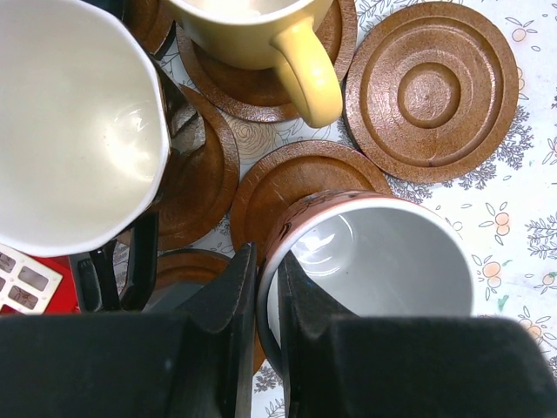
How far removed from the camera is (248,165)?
0.743 feet

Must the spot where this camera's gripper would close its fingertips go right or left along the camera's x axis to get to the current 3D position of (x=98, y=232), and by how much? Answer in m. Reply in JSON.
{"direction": "left", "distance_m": 0.058}

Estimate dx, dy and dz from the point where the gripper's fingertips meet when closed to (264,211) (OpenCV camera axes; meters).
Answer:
(-0.004, -0.019, 0.074)

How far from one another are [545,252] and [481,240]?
47 millimetres

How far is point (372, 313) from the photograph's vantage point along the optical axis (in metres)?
0.176

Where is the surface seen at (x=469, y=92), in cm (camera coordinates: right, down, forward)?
(12.5, -7.5, 21.4)

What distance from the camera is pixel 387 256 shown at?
175 millimetres

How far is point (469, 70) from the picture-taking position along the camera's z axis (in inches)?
8.31

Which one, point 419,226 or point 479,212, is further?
point 479,212

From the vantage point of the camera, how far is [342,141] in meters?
0.225

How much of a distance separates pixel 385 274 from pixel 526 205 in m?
0.135

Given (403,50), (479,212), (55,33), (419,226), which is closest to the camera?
(55,33)

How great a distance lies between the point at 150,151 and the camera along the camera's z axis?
0.211 metres

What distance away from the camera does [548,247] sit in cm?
23.8

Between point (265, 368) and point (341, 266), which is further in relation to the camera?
point (265, 368)

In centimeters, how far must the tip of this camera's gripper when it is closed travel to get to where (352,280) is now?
7.5

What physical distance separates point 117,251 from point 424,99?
22.7cm

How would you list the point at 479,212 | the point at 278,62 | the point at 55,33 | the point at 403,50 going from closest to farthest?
the point at 55,33 < the point at 278,62 < the point at 403,50 < the point at 479,212

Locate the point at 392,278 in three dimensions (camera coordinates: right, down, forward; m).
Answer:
(0.061, 0.033, 0.172)

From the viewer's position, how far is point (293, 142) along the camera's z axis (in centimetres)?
21.5

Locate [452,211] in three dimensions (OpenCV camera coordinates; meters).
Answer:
(0.125, -0.001, 0.234)

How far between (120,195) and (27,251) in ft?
0.252

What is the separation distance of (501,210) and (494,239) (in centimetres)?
2.1

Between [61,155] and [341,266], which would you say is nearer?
[61,155]

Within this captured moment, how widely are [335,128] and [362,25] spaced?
0.216 ft

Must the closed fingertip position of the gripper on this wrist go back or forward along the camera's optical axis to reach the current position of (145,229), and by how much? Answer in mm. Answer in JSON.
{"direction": "forward", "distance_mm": 30}

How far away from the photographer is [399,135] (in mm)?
217
